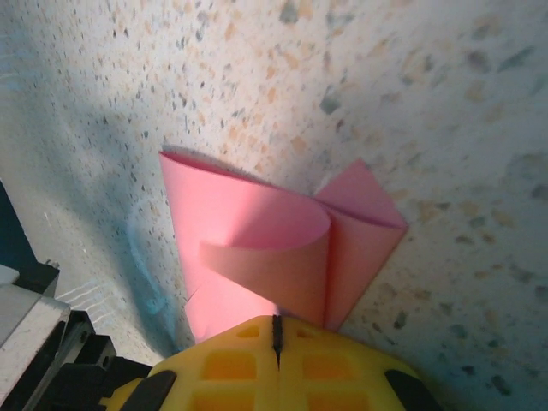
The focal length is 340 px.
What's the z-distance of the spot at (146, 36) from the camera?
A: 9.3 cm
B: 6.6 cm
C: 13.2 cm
A
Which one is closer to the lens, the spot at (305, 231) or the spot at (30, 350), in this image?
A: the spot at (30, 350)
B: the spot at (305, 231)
B
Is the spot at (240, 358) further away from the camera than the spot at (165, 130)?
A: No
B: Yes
A
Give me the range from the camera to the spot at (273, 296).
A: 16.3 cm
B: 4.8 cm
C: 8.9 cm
C
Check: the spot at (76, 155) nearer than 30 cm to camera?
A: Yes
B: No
A
